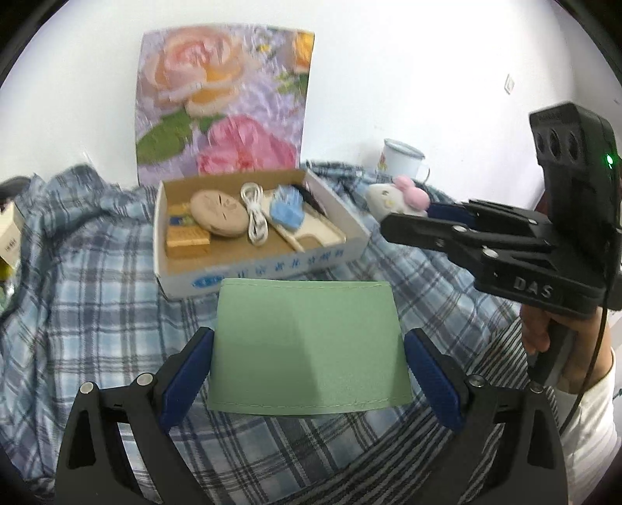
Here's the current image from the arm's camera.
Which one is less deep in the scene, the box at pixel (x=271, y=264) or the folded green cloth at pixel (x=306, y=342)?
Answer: folded green cloth
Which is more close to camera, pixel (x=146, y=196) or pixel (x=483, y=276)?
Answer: pixel (x=483, y=276)
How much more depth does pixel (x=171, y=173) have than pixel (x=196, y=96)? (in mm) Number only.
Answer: 52
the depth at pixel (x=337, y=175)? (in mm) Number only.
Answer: 416
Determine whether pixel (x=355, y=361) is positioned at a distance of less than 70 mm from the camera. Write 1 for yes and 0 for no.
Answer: 0
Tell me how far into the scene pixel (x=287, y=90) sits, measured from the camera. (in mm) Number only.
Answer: 328
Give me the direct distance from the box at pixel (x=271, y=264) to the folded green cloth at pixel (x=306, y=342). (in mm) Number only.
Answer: 132
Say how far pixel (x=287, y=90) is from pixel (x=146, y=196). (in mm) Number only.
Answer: 282
